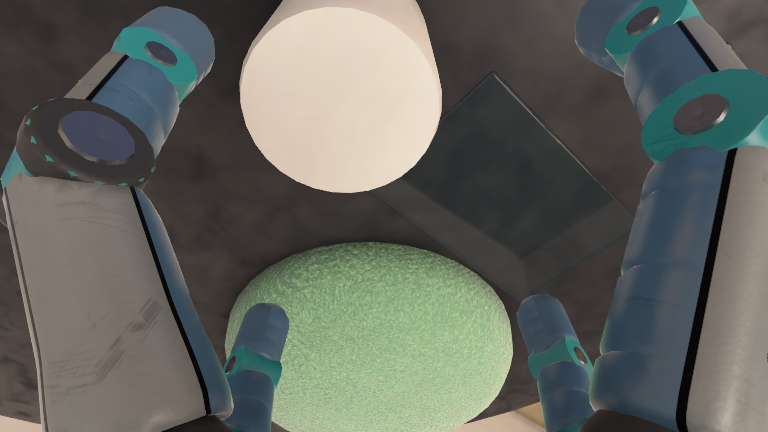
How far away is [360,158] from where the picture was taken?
0.233m

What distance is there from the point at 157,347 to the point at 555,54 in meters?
0.311

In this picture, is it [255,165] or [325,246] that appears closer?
[255,165]

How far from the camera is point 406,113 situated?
21.8cm

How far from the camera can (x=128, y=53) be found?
7.4cm

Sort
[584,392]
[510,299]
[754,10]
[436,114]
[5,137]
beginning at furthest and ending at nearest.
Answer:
1. [510,299]
2. [5,137]
3. [754,10]
4. [436,114]
5. [584,392]

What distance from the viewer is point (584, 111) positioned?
324 millimetres

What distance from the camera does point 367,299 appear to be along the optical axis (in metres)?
0.377

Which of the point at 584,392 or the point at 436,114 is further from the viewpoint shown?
the point at 436,114

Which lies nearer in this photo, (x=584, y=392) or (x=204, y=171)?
(x=584, y=392)

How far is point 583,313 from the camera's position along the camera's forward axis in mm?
459

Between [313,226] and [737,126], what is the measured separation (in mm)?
353

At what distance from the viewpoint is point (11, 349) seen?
1.628 ft

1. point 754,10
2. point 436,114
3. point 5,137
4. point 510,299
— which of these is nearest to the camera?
point 436,114

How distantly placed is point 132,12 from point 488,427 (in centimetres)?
186.1

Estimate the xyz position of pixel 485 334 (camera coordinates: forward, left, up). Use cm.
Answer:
(41.0, -9.2, -10.7)

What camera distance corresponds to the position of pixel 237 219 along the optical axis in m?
0.385

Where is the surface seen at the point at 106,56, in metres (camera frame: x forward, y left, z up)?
(0.072, 0.044, 0.025)

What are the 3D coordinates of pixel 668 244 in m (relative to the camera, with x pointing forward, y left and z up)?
(0.050, -0.031, -0.003)

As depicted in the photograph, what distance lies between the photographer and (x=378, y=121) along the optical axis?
0.723 ft

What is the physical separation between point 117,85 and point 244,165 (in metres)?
0.293

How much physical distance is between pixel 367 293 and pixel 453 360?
10.5 centimetres

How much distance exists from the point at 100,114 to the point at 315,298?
1.088 ft
